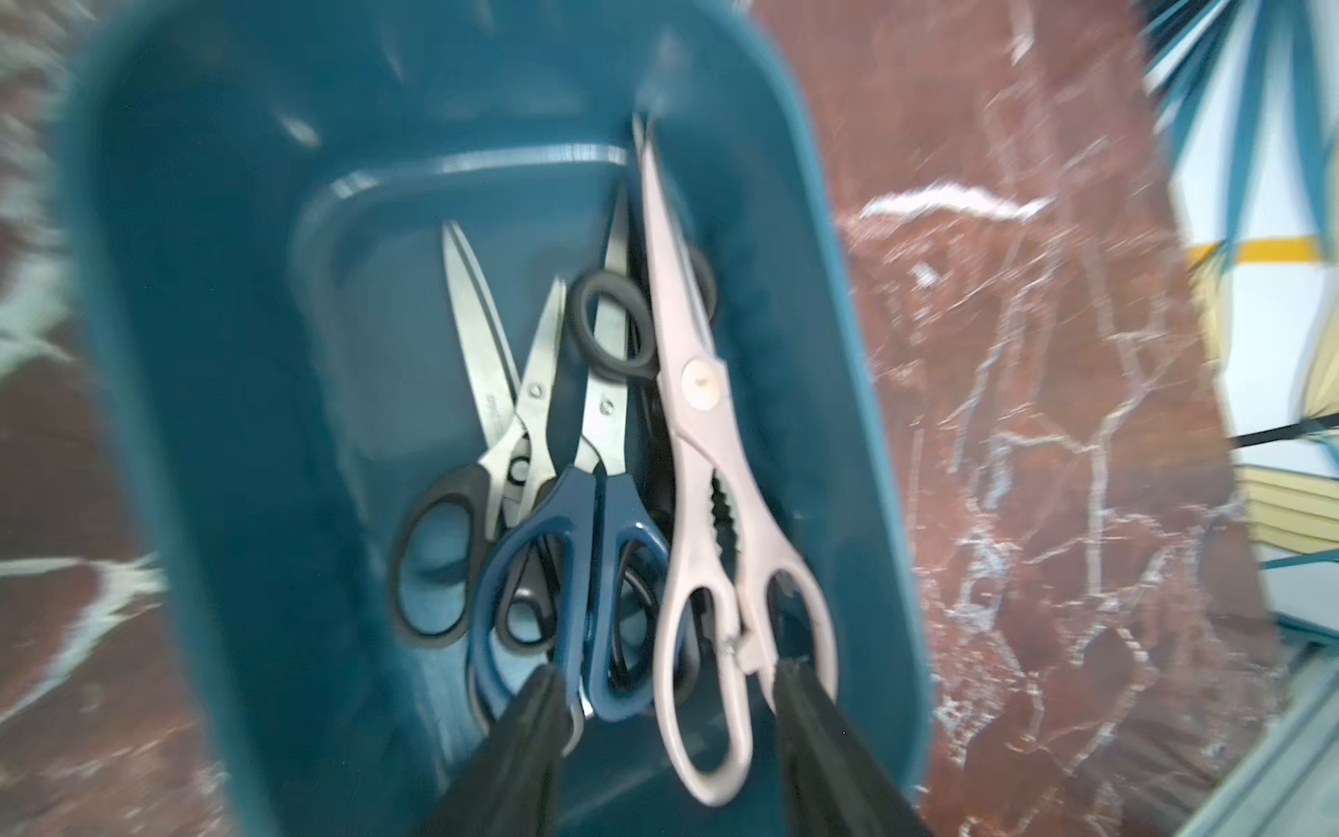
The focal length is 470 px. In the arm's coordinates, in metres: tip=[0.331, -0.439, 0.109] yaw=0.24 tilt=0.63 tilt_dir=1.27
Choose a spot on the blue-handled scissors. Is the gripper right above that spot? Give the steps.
Blue-handled scissors: at (597, 521)
Going straight down, the gripper lands at: (607, 598)
Gap right in the image ≈ -0.002 m
Gap up in the image ≈ 0.022 m
Image right, in the arm's axes = (cos(yaw), sin(yaw)) = (cos(0.24), sin(0.24)) = (0.971, 0.238)
Image up, in the arm's axes = (-sin(yaw), cos(yaw)) = (-0.238, 0.971)
Move = gap right × image right + gap up × image up = -0.002 × (0.971, 0.238) + 0.022 × (-0.238, 0.971) = (-0.007, 0.021) m
Goal = tip + move = (0.331, -0.439) + (-0.007, 0.021) = (0.324, -0.418) m
Length of the move = √((-0.007)² + 0.021²) = 0.022 m
Lined up (within 0.02 m)? 0.022 ≥ 0.02, so no
